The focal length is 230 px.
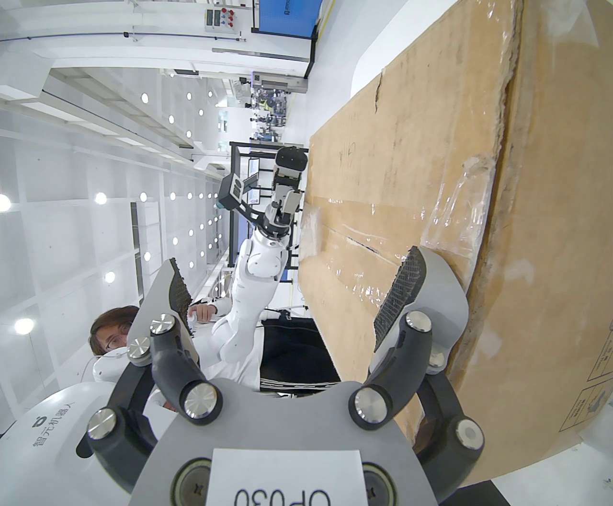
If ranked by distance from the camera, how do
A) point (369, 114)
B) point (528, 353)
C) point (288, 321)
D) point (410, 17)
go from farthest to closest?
point (288, 321) > point (410, 17) > point (369, 114) > point (528, 353)

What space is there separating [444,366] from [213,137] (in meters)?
6.43

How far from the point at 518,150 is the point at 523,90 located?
1.8cm

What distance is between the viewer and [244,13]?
2.97 metres

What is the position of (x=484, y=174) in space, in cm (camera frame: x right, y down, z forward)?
(6.3, -2.4, 7.2)

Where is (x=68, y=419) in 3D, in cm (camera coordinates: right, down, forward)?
(-32.9, 25.3, 31.1)

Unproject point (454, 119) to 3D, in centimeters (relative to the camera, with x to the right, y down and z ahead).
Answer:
(6.1, -4.9, 8.3)

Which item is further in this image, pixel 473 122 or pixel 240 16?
pixel 240 16

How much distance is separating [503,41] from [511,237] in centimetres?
6.2

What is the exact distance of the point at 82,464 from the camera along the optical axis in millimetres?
271

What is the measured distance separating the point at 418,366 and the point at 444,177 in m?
0.07

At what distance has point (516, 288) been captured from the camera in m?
0.07

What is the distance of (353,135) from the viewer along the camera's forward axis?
0.19 metres

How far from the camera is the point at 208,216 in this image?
6.29 m

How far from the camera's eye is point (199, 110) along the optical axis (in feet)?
17.51

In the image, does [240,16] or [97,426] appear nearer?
[97,426]

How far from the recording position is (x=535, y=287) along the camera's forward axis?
76mm

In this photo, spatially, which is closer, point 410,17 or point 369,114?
point 369,114

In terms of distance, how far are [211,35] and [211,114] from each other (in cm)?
252.1

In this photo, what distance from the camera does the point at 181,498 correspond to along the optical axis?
0.04 meters

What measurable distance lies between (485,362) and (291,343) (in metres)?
0.81

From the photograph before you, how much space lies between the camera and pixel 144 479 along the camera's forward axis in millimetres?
46

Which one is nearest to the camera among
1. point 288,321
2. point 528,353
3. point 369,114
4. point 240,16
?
point 528,353
